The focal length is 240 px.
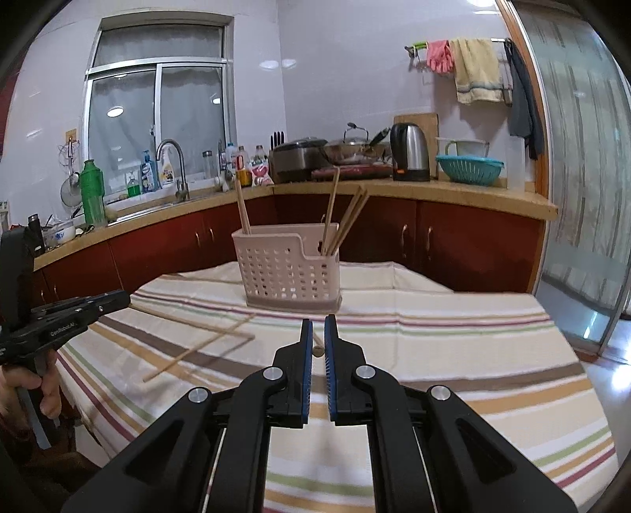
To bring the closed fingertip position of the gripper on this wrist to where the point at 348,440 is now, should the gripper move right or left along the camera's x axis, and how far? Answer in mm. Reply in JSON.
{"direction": "right", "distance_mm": 31}

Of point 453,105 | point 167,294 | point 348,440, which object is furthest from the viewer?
point 453,105

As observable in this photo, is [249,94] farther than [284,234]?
Yes

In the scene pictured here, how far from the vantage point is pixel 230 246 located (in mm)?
1015

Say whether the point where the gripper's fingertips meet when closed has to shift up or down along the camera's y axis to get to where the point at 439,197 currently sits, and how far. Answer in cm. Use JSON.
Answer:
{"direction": "up", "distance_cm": 22.2}

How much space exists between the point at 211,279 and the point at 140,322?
0.738ft

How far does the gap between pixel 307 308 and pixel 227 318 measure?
15.3 cm

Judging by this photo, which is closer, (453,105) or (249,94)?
(453,105)

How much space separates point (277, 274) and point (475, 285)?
54.8 centimetres

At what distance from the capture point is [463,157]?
27.37 inches

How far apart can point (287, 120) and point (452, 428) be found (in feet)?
6.68

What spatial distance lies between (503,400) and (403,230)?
56.9 cm

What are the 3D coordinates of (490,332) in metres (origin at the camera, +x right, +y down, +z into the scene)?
(0.280, 0.106, 0.307)

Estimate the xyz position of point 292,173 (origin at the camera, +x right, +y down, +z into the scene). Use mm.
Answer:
(-127, -480, 1178)

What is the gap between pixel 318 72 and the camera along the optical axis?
129.0 cm

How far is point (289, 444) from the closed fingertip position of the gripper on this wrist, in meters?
0.16

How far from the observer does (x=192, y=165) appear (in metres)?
1.44

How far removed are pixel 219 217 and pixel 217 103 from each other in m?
1.19

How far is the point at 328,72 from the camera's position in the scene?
1.24 m

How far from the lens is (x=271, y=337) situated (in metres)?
0.37

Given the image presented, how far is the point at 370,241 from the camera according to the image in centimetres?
80.7

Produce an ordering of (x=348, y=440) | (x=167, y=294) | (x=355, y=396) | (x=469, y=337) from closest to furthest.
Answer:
1. (x=355, y=396)
2. (x=348, y=440)
3. (x=469, y=337)
4. (x=167, y=294)

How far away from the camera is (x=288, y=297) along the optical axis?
0.42 metres

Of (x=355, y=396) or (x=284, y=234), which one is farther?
(x=284, y=234)

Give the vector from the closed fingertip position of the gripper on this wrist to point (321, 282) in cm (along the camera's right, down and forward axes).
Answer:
(0.6, -1.0, 27.0)

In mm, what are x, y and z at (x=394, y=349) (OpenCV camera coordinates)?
(109, 117, 313)

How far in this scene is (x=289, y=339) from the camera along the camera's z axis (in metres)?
0.36
